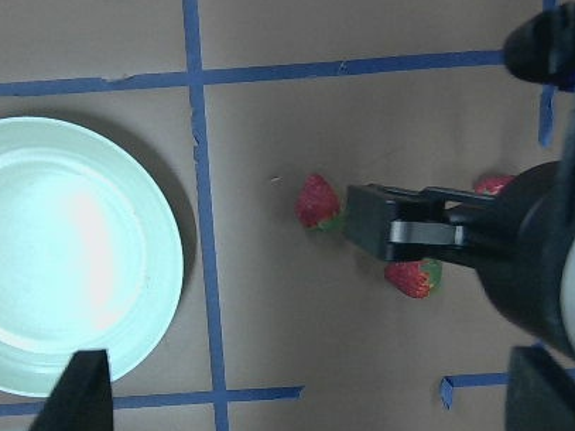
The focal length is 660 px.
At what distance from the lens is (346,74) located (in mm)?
447

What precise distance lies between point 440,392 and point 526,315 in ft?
0.92

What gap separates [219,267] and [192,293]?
0.091 feet

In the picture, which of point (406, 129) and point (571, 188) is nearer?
point (571, 188)

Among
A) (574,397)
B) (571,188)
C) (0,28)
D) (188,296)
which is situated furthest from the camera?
(188,296)

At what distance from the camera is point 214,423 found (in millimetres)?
505

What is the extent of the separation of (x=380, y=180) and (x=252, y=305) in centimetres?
13.0

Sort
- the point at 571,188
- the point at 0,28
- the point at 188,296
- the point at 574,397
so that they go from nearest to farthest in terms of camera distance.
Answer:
the point at 574,397 < the point at 571,188 < the point at 0,28 < the point at 188,296

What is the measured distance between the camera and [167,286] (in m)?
0.47

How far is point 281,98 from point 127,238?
5.73 inches

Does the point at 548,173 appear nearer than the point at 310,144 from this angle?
Yes

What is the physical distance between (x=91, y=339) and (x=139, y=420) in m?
0.08

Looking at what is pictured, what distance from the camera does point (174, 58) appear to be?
0.44 meters

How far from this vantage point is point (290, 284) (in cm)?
48.1

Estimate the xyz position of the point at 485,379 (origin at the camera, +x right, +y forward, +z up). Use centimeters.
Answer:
(14.9, 50.7, -12.4)

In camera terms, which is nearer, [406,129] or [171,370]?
[406,129]

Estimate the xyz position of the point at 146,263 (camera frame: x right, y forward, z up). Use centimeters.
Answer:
(-10.0, 46.5, -3.4)

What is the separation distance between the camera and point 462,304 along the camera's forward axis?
1.612 ft

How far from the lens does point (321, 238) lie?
47.4cm

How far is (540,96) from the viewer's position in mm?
457

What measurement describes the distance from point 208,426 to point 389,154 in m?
0.25

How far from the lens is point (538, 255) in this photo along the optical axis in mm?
231

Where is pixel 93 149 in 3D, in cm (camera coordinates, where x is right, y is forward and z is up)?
(-13.0, 43.9, 4.5)
